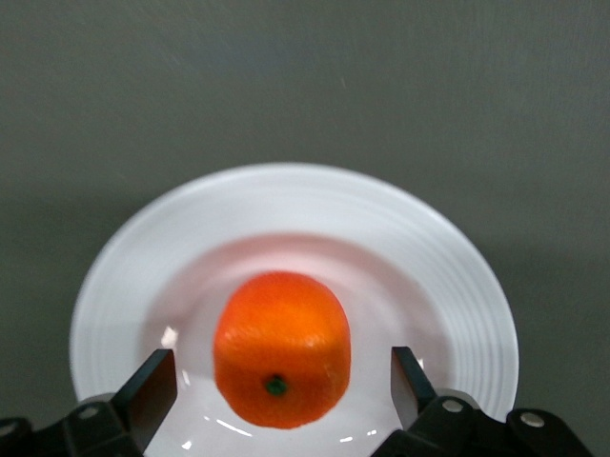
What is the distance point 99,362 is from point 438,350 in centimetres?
17.0

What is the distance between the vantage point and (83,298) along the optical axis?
0.568ft

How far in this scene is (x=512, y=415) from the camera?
9.9cm

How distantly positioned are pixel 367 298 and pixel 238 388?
0.254ft

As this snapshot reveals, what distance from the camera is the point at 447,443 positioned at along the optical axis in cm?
8.7

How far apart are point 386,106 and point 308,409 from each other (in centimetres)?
14.1

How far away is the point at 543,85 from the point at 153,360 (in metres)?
0.209

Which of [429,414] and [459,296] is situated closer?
[429,414]

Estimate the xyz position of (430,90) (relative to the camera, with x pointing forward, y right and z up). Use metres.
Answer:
(0.175, 0.058, 0.068)

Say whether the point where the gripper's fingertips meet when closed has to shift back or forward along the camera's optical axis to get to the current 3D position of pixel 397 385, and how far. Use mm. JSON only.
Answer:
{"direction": "back", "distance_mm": 26}

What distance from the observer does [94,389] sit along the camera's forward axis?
0.187 metres

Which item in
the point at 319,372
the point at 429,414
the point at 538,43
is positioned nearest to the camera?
the point at 429,414

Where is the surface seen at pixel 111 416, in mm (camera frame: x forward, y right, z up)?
(104, -56, -52)

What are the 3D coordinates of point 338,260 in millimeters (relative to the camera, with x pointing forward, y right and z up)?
(181, 15, -14)

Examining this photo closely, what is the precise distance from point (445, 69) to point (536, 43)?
42 millimetres

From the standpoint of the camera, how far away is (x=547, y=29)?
0.546 ft

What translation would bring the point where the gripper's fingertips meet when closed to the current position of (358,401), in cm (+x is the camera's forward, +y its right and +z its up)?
(4.2, 3.9, -3.3)

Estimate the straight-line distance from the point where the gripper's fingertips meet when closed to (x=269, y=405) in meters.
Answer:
0.021

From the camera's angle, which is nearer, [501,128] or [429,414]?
[429,414]

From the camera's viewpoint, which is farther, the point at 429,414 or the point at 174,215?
the point at 174,215

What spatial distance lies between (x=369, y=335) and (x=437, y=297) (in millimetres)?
43

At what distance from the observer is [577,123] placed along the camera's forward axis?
17.6 centimetres

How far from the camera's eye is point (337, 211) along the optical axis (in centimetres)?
16.4

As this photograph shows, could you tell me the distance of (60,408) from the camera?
0.233 meters

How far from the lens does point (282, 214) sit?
0.540ft

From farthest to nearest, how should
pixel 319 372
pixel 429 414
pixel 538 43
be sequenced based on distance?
pixel 538 43 > pixel 319 372 > pixel 429 414

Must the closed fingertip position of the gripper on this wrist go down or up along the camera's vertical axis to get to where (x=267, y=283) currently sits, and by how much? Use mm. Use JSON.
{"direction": "up", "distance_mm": 40}
